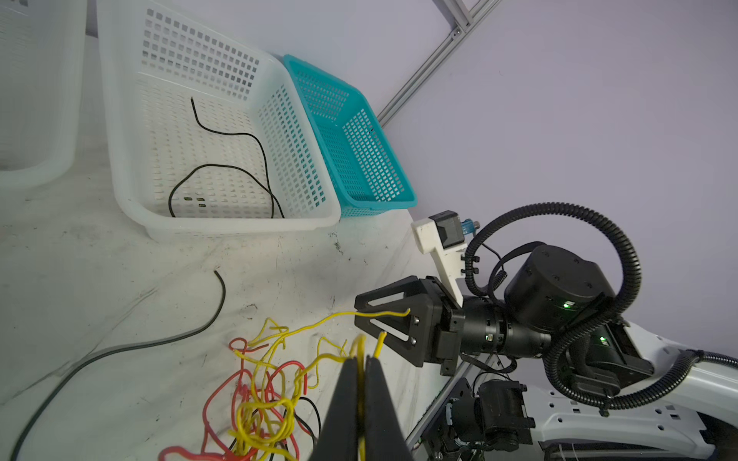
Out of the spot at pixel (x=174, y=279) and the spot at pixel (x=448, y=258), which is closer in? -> The spot at pixel (x=448, y=258)
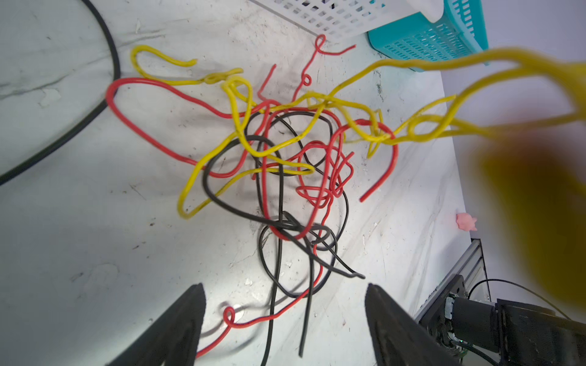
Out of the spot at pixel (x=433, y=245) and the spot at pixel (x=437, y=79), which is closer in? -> The spot at pixel (x=433, y=245)
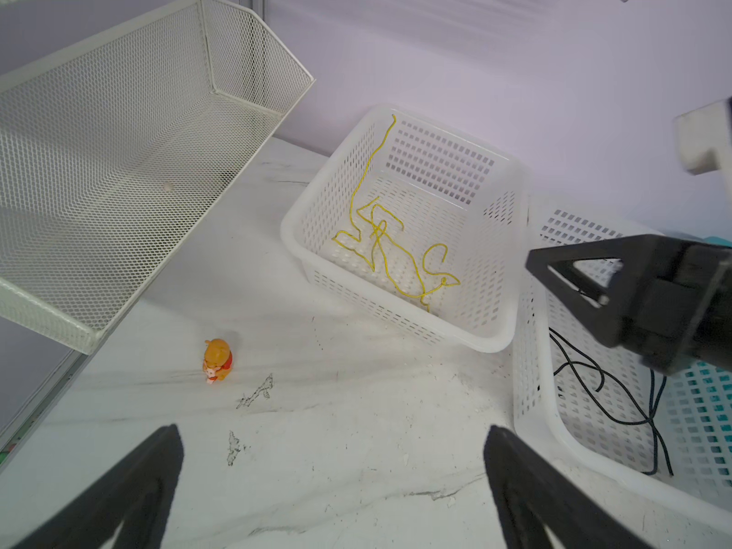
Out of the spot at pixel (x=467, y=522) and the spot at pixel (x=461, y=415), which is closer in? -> The spot at pixel (x=467, y=522)
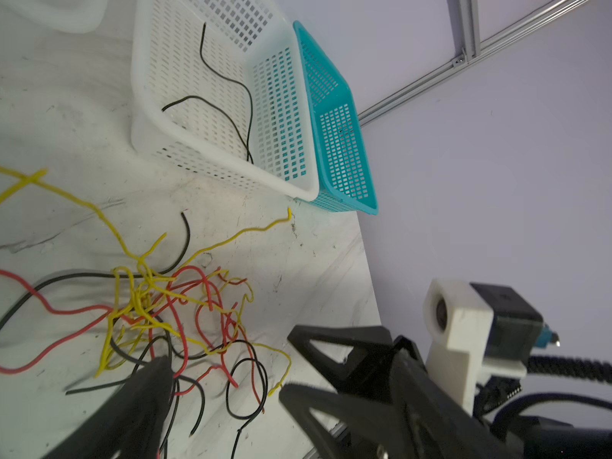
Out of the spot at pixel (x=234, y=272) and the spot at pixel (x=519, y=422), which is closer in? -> The spot at pixel (x=519, y=422)
